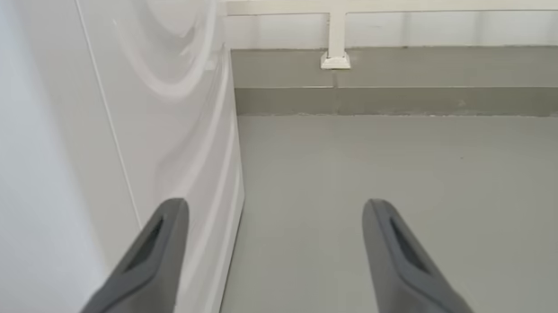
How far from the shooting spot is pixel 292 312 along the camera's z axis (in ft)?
1.979

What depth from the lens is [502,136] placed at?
3.210ft

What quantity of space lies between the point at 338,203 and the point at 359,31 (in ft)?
2.042

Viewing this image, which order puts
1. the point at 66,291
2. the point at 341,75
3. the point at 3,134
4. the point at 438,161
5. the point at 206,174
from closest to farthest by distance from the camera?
the point at 3,134
the point at 66,291
the point at 206,174
the point at 438,161
the point at 341,75

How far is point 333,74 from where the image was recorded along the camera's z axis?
3.650 ft

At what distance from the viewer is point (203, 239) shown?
1.641 feet

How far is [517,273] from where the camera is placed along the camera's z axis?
652 millimetres

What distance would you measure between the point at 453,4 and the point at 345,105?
0.349 m

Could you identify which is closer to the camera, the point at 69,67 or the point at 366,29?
the point at 69,67

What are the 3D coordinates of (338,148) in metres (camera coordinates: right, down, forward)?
(0.123, -0.019, 0.966)

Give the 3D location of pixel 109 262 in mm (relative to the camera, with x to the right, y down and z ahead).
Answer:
(-107, 66, 268)

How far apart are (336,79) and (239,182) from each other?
0.458 meters

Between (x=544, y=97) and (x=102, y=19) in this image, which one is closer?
(x=102, y=19)

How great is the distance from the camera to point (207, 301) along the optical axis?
51.9 centimetres

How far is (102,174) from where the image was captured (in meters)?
0.261

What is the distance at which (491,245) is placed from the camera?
2.306 ft

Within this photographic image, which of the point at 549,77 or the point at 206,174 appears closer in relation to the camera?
the point at 206,174

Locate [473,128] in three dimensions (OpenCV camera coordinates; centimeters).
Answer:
(43.2, -6.4, 101.7)

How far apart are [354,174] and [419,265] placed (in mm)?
799

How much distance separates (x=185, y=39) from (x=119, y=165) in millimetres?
189

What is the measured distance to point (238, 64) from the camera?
46.89 inches

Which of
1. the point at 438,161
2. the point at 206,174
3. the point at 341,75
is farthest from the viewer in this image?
the point at 341,75

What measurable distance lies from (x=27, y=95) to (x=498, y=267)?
2.187 feet
